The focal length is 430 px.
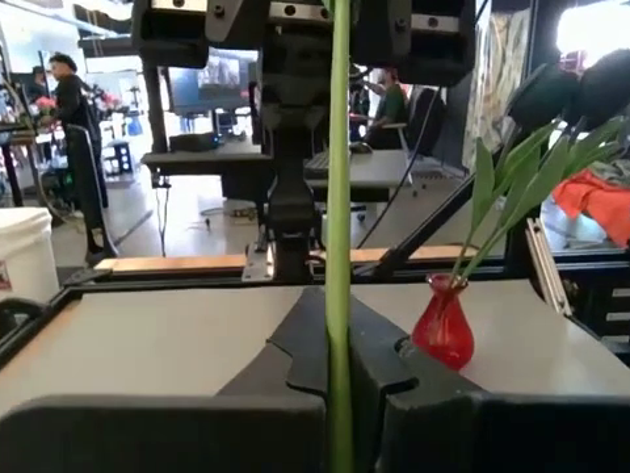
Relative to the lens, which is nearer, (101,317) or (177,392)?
(177,392)

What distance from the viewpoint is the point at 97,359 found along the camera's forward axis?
0.491 metres

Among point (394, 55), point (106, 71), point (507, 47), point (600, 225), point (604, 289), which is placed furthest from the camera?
point (106, 71)

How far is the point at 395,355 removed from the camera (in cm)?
7.0

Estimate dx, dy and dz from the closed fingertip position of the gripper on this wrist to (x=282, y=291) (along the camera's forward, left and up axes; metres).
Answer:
(0.544, 0.053, -0.064)

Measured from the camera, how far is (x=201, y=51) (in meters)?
0.232

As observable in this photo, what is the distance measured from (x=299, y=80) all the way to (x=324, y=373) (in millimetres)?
242

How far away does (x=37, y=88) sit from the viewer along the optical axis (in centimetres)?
417.9

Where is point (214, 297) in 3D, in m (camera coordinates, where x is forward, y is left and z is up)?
(0.635, 0.153, -0.092)

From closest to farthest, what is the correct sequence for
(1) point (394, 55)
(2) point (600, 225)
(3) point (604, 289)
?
1. (1) point (394, 55)
2. (3) point (604, 289)
3. (2) point (600, 225)

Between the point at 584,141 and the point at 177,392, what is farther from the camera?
the point at 177,392

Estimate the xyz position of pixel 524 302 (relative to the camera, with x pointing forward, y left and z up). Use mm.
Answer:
(608, -289, -92)

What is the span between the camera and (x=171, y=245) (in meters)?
3.266

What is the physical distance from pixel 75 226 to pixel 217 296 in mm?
3654

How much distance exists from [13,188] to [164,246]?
164.9 cm

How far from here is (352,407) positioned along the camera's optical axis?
7.9 cm

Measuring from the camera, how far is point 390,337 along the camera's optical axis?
0.077 meters

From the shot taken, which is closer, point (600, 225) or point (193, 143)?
point (193, 143)

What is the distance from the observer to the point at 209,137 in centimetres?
124.2

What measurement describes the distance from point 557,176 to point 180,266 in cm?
59.8

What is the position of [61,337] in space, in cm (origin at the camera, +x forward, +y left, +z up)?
(54.0, 33.8, -13.4)

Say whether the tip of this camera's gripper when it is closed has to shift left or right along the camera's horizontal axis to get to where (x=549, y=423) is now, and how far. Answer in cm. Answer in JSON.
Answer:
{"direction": "right", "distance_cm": 1.7}

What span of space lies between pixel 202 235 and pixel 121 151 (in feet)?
5.963

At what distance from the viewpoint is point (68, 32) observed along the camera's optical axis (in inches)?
174.39

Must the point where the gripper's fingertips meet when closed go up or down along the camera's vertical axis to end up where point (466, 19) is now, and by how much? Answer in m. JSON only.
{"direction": "up", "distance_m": 0.143}

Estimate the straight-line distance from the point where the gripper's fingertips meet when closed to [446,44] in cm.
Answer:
20.8

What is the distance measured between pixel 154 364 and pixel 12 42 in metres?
5.150
